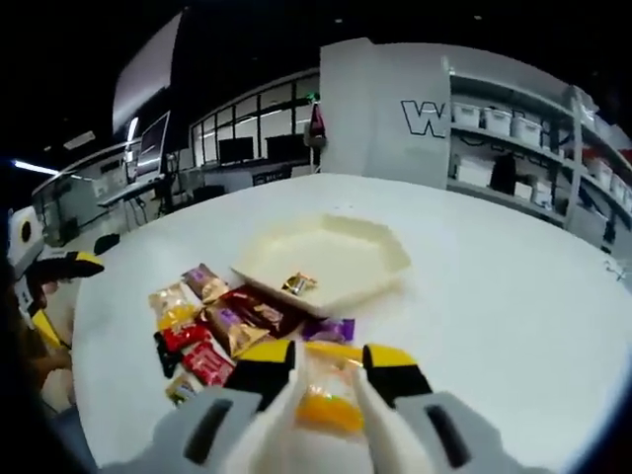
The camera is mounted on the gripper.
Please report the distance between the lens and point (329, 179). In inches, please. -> Approximately 37.2 in
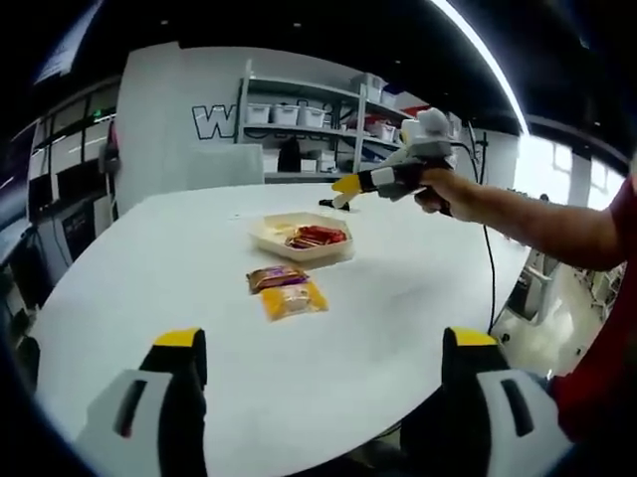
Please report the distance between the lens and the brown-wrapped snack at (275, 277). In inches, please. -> Approximately 11.3 in
